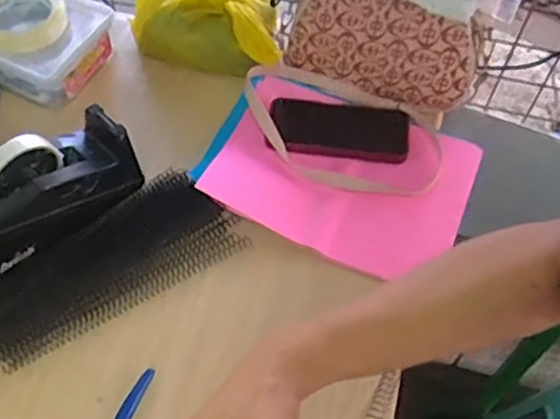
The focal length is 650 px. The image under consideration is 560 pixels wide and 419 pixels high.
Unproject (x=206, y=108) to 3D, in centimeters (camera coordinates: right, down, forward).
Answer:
(-9.4, -12.8, 82.3)

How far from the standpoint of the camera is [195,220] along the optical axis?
725 millimetres

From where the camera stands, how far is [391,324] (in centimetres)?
38.8

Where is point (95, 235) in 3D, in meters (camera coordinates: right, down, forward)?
(-0.208, 0.029, 0.715)

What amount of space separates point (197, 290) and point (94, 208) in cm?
15.7

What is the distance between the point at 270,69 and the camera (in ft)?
2.76

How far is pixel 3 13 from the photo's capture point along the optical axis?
33.95 inches

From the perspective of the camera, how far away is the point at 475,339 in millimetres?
404

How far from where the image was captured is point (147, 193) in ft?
2.37

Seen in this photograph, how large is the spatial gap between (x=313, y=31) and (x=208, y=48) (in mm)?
135

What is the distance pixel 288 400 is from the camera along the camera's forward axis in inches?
14.03

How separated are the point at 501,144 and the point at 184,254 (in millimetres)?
534

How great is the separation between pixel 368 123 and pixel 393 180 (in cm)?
8.5

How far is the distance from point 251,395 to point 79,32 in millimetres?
619

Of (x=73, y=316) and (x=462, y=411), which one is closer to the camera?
(x=73, y=316)

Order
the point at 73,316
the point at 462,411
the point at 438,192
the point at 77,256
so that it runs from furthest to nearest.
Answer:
the point at 462,411 > the point at 438,192 > the point at 77,256 > the point at 73,316

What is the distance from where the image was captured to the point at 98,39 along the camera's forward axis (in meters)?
0.84

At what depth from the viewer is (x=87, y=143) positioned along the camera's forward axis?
0.71 meters

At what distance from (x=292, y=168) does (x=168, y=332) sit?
0.820 ft

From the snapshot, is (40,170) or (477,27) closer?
(40,170)

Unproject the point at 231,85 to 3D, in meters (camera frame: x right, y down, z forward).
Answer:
(-0.062, -0.155, 0.817)

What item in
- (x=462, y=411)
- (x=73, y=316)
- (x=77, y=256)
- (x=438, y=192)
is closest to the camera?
(x=73, y=316)

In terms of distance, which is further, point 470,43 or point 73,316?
point 470,43
